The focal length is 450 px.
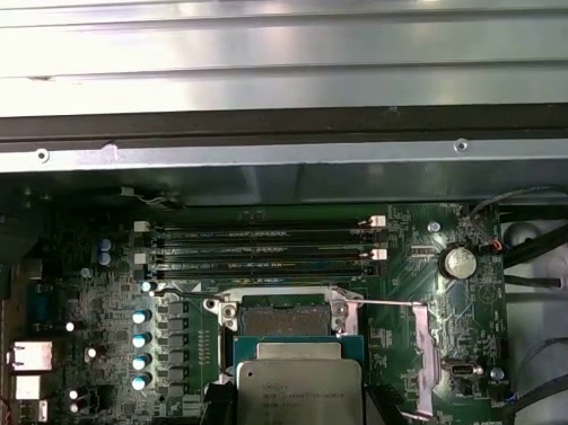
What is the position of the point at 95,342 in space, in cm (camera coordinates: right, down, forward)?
(-12.3, 8.4, 28.3)

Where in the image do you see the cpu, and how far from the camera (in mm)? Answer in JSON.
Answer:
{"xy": [298, 421], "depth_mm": 149}

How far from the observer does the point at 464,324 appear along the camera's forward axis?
28.5 cm

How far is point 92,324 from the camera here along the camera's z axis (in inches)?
11.20

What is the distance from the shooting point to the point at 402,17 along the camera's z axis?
333mm

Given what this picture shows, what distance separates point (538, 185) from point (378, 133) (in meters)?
0.151

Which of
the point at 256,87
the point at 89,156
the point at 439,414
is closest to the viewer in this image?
the point at 89,156

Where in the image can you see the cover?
[422,359]

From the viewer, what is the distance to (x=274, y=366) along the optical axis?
5.98 inches

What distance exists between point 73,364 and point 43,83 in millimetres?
204

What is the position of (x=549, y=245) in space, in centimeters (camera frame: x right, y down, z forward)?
(17.7, 2.2, 29.8)

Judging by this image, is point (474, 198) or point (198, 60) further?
point (198, 60)

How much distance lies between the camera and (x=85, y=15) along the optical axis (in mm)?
336

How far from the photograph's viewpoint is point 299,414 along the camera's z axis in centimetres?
14.9

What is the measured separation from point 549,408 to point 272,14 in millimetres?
336

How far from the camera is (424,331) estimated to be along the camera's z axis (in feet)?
0.756

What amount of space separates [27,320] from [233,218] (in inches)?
5.67

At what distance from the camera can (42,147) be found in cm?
14.6

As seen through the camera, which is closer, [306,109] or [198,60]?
[306,109]
